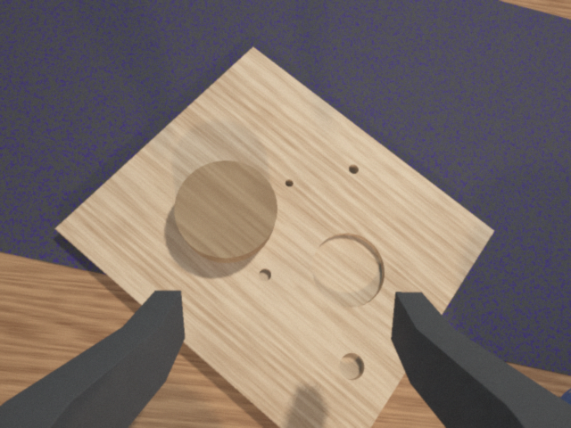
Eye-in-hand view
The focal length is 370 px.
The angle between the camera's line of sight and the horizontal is 72 deg.
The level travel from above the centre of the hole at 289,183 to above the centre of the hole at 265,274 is 5.6cm.
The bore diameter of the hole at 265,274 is 0.7cm.
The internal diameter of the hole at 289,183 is 0.5cm.
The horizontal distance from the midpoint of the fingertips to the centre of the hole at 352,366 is 4.7cm.
